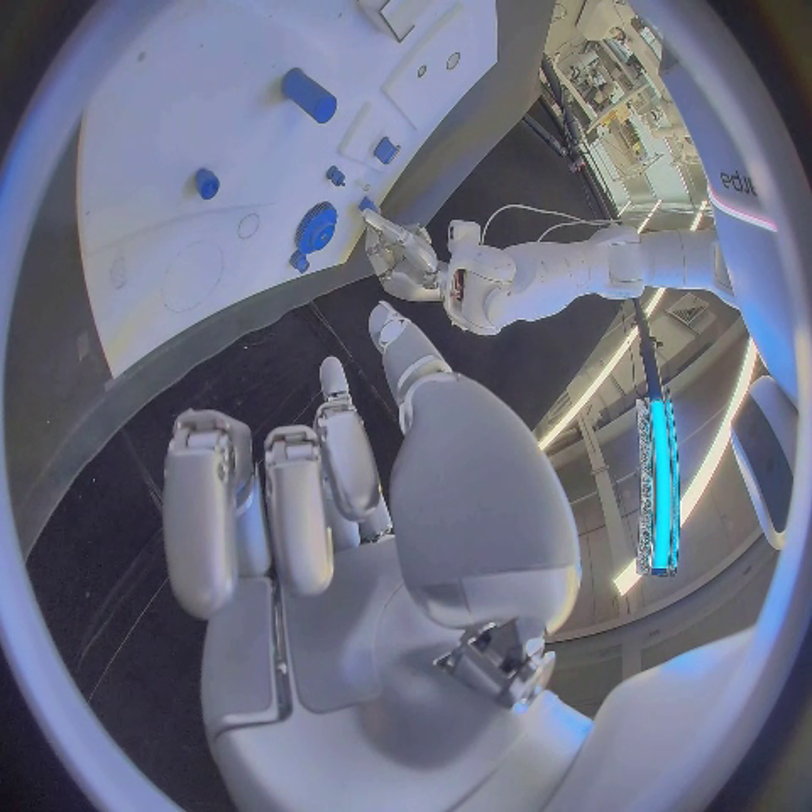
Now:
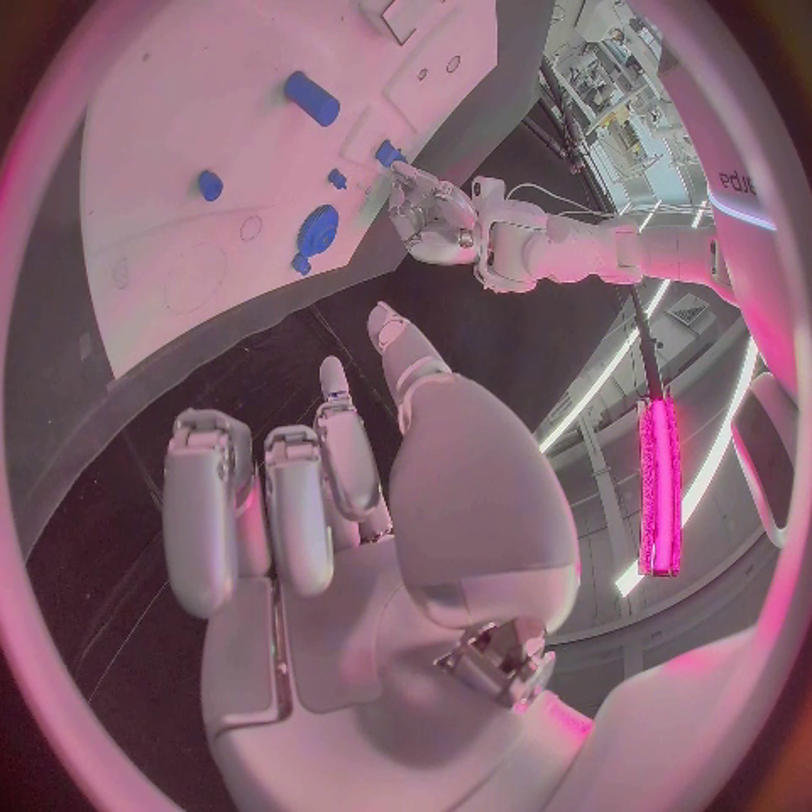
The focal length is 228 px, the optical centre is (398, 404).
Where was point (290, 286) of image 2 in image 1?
[288, 284]
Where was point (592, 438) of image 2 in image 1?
[591, 437]
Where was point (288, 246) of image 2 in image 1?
[286, 243]
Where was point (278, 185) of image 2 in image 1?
[276, 182]
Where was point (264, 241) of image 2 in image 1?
[262, 238]
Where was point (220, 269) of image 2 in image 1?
[218, 267]
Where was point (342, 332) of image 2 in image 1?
[341, 330]
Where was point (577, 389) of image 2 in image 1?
[576, 388]
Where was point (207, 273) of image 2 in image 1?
[204, 271]
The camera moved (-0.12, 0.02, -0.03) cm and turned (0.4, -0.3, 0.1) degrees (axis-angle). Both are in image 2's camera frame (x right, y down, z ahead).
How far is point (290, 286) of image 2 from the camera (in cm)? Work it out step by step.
In image 1: (288, 284)
Lens distortion: too large to triangulate
Estimated depth ≈ 31.4 cm
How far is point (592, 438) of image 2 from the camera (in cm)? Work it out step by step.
In image 1: (591, 437)
Lens distortion: too large to triangulate
Estimated depth ≈ 193.5 cm
